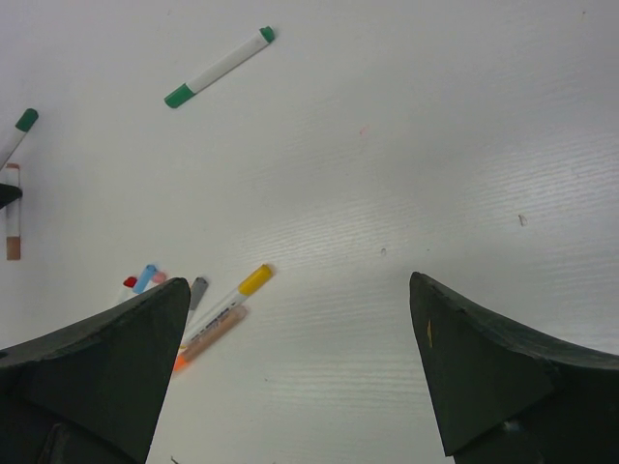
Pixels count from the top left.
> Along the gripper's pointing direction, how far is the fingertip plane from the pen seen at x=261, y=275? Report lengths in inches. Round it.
Roughly 4 inches ahead of the tips.
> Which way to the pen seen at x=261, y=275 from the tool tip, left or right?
My answer: left.
